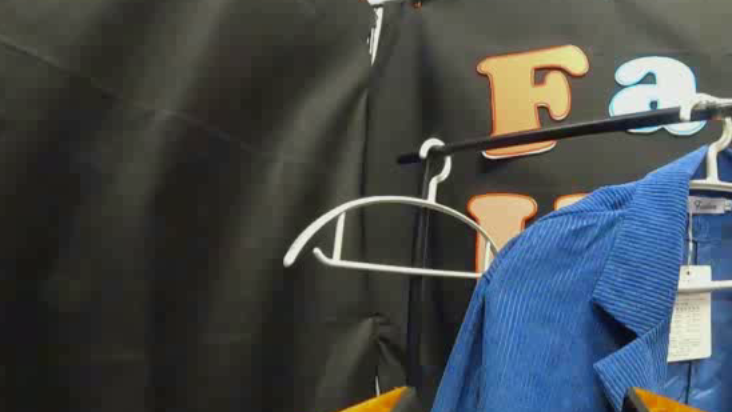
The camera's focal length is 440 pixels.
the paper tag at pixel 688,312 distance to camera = 265 millimeters
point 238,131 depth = 758 millimeters
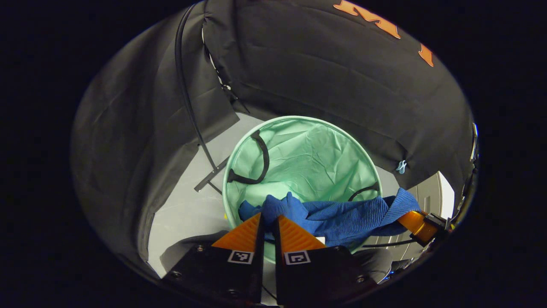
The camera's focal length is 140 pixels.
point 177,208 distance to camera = 647 millimeters
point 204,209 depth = 660 millimeters
